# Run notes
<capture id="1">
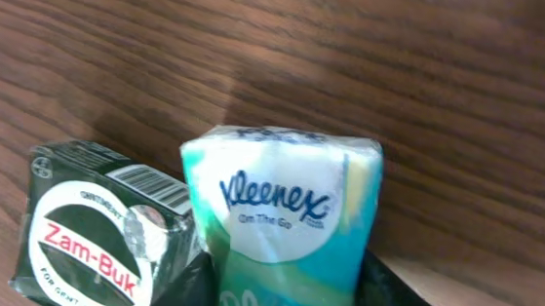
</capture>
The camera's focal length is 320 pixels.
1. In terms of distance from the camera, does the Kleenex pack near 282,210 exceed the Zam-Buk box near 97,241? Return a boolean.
False
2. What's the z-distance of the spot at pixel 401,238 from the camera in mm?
96 mm
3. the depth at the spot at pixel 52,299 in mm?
116 mm
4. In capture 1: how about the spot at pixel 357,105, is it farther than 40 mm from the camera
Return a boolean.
True
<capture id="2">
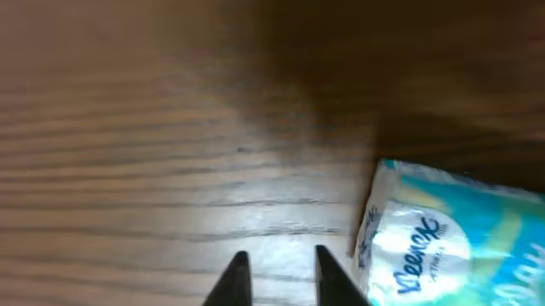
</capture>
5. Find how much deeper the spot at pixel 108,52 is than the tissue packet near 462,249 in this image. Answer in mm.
29 mm
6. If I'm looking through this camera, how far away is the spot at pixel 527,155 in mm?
116 mm
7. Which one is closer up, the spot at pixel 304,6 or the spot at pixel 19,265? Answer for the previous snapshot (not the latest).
The spot at pixel 304,6
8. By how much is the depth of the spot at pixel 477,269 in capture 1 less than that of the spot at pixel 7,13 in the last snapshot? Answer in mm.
32 mm
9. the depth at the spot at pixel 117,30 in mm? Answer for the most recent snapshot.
120 mm
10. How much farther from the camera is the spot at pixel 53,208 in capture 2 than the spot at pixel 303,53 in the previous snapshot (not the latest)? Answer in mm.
47 mm
